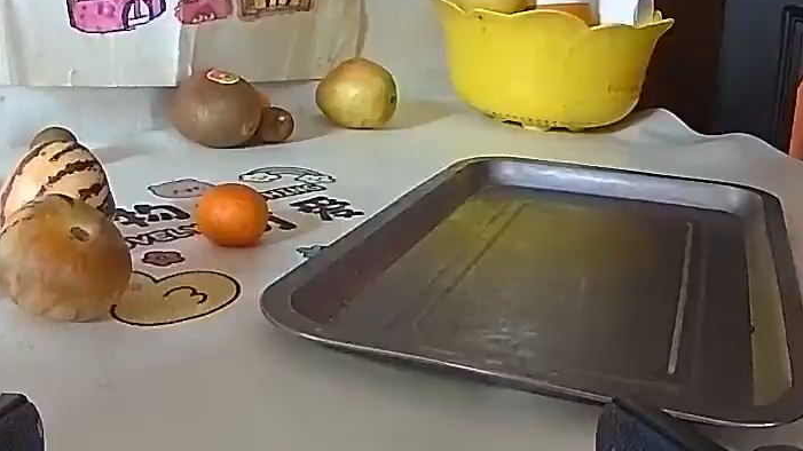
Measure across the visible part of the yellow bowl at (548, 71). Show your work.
Real size ≈ 16.7 cm
Edges: (446, 55), (643, 77)
Size in the image = √((643 − 446)² + (77 − 55)²) = 198 px
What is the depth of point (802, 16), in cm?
83.5
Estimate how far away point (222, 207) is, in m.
0.400
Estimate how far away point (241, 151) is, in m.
0.580
